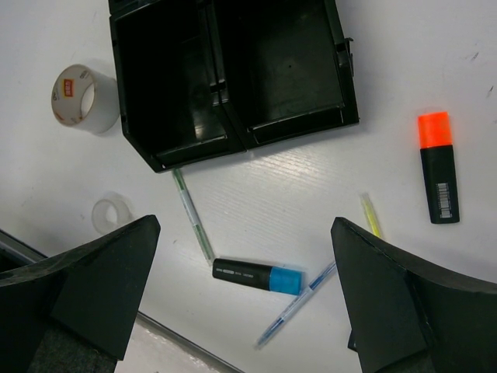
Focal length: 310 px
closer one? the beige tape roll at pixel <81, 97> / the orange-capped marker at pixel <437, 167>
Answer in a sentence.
The nearer to the camera, of the beige tape roll at pixel <81, 97> and the orange-capped marker at pixel <437, 167>, is the orange-capped marker.
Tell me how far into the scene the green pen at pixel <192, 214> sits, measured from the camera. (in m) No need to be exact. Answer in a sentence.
The estimated depth of the green pen at pixel <192, 214> from the camera is 0.38m.
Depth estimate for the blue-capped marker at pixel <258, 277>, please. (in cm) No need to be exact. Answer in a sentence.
The camera sees the blue-capped marker at pixel <258, 277> at a depth of 34cm.
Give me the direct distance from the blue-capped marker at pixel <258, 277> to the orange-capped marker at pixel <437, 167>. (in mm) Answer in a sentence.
Measured point to point, the blue-capped marker at pixel <258, 277> and the orange-capped marker at pixel <437, 167> are 211mm apart.
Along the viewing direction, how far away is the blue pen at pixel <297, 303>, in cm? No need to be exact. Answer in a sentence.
The blue pen at pixel <297, 303> is at a depth of 33cm.
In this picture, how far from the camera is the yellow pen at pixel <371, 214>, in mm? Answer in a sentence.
From the viewpoint of this photo, the yellow pen at pixel <371, 214> is 311mm away.
